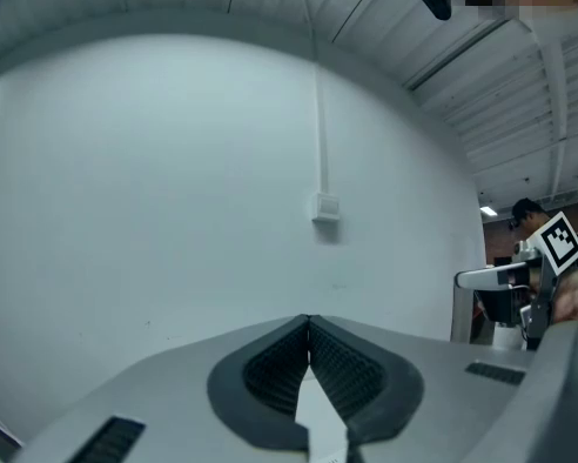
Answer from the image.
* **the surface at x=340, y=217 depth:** 24.3 in.
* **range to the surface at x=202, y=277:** 17.5 in.
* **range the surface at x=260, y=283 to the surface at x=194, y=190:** 12.7 in.
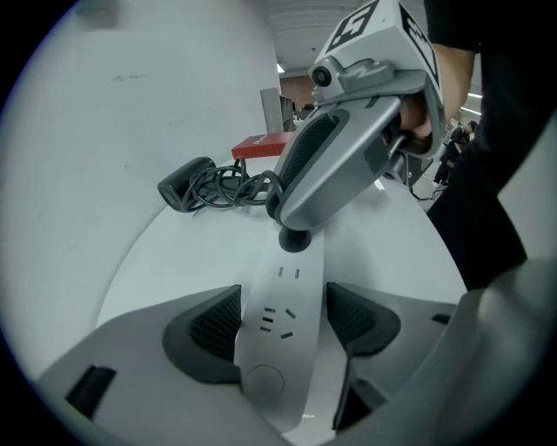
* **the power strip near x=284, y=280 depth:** 3.5 in.
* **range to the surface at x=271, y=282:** 3.5 in.
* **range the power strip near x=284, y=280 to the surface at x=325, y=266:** 2.3 in.
